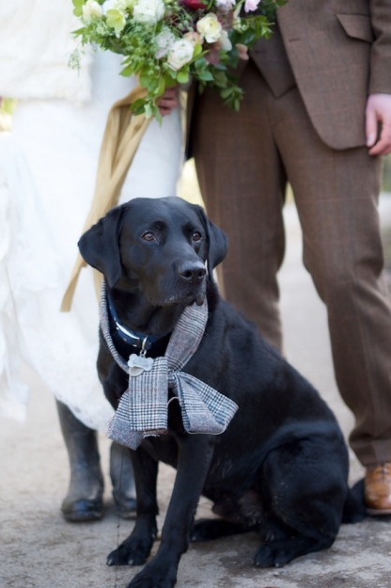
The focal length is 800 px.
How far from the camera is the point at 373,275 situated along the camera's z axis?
121 inches

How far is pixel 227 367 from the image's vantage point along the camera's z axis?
2.67 m

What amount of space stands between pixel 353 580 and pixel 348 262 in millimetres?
1140

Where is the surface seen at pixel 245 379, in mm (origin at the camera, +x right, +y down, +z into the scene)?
(171, 291, 2722)

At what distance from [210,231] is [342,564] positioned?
3.79 ft

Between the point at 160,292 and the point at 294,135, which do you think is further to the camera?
the point at 294,135

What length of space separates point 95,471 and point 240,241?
3.56 ft

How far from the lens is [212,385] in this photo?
8.33 ft

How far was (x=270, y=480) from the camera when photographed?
270 cm

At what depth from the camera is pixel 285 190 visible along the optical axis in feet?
11.4

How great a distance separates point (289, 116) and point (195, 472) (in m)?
1.41

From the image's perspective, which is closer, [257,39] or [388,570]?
[388,570]

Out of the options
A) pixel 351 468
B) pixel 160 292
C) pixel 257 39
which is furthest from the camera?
pixel 351 468

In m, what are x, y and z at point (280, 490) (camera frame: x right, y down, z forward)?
(0.28, 0.65, 2.67)

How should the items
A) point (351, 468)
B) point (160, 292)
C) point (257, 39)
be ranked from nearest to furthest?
point (160, 292) → point (257, 39) → point (351, 468)

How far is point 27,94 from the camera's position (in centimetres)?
304

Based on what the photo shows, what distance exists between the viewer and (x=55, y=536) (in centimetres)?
284

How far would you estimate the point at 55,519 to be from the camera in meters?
3.02

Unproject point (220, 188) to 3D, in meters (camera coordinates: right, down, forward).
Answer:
(0.10, -0.43, 3.23)

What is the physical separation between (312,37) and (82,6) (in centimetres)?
86

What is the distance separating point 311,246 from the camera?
10.1ft

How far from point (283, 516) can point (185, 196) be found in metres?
7.44

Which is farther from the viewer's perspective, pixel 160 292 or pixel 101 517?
pixel 101 517
